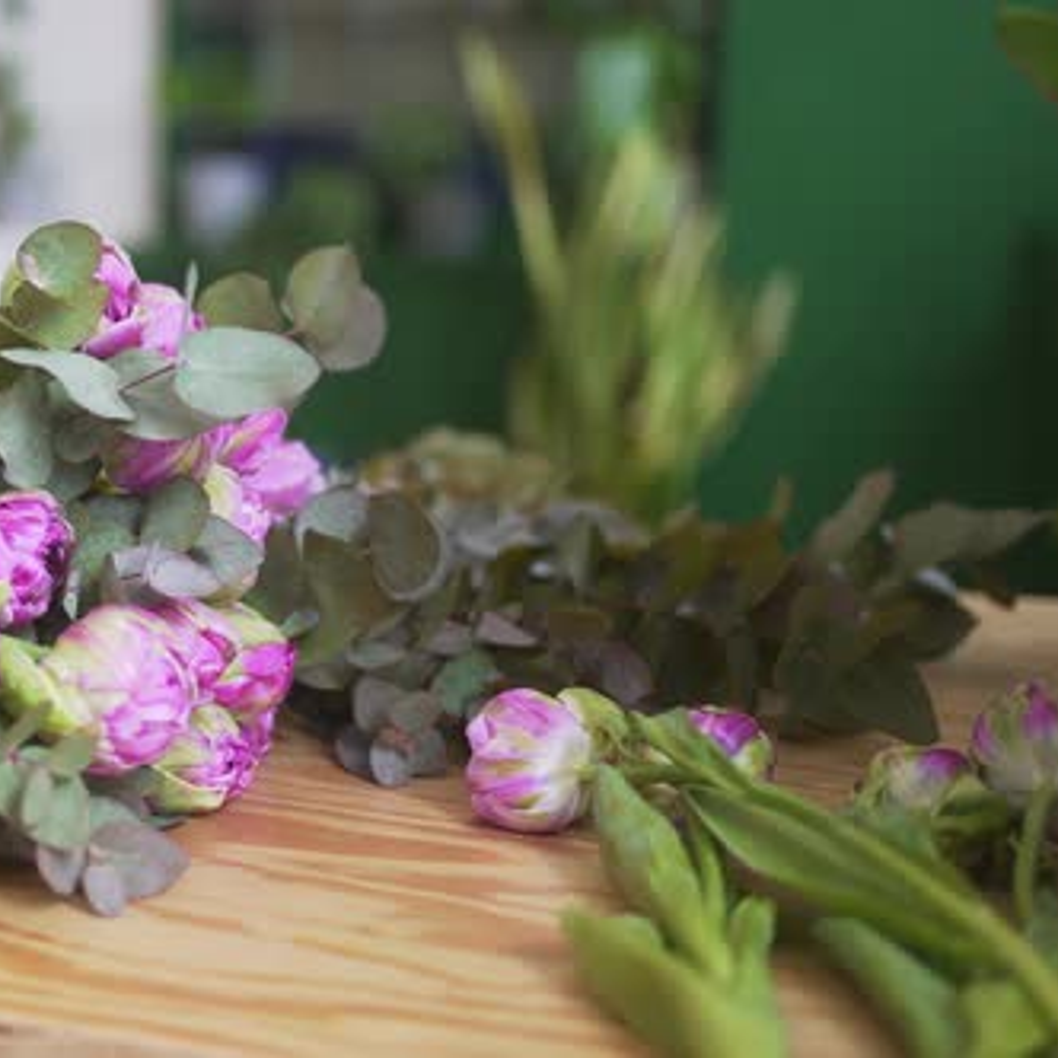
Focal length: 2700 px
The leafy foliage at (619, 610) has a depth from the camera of 1297 millimeters.
